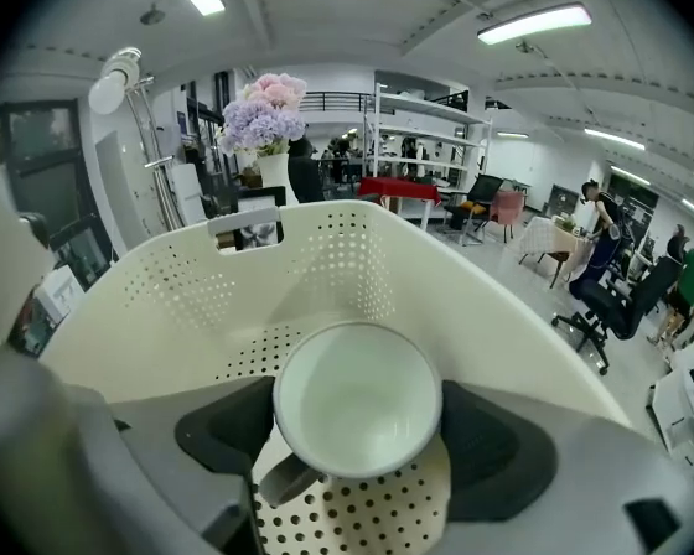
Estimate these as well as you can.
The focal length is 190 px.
Hey, which is nearer the camera, the spot at pixel (283,271) or the pale cup @ (357,397)?
Answer: The pale cup @ (357,397).
Is it the spot at pixel (198,172) or the spot at pixel (362,253) that's farther from the camera?
Answer: The spot at pixel (198,172).
Between the spot at pixel (383,252) and the spot at pixel (226,151), how much farther out is the latter? A rough figure will do.
Answer: 3 in.
What distance is the spot at pixel (497,233) from the camera at? A rough figure will do.
Answer: 104 in.
Tell me if the spot at pixel (224,259) is nearer to the camera than 2.8 in.
Answer: No.
What's the 3D distance the spot at pixel (224,259) to the pale cup @ (357,397)? A rough figure will do.
Answer: 7 in.
